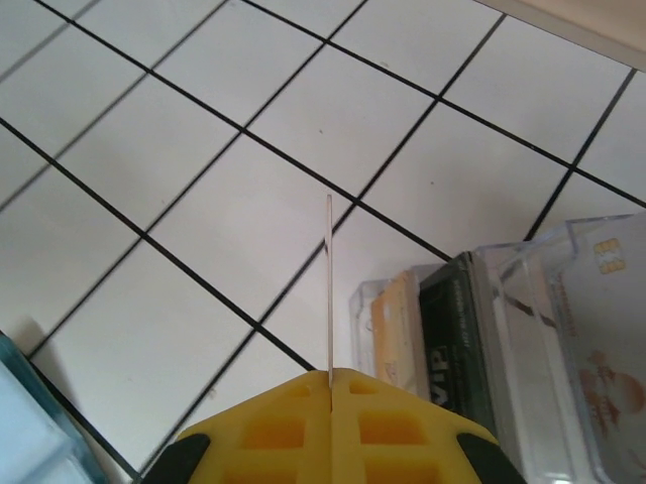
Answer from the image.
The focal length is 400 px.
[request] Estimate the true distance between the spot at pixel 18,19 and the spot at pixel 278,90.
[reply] They're about 0.247 m apart.
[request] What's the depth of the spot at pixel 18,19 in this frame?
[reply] Depth: 0.341 m.
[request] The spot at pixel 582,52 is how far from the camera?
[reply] It's 0.286 m away.
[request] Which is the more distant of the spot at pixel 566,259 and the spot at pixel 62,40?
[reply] The spot at pixel 62,40 is the more distant one.
